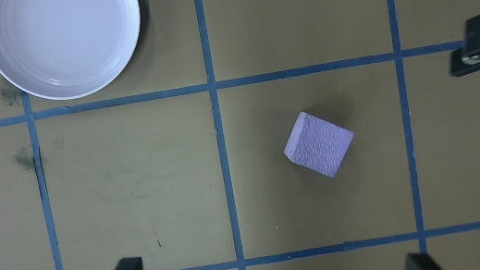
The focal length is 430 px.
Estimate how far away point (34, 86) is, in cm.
53.4
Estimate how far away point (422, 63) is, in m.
0.546
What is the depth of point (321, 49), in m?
0.545
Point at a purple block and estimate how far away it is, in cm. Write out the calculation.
Location: (319, 145)
Edge pixels: (291, 134), (344, 156)
Size in pixels = √((344 − 291)² + (156 − 134)²) = 57 px
Real size ≈ 6.8 cm
Distance = focal length × real size ÷ size in pixels = 430 × 6.8 ÷ 57 = 51.3 cm
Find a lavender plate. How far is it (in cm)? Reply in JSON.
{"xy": [59, 15], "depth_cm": 54.1}
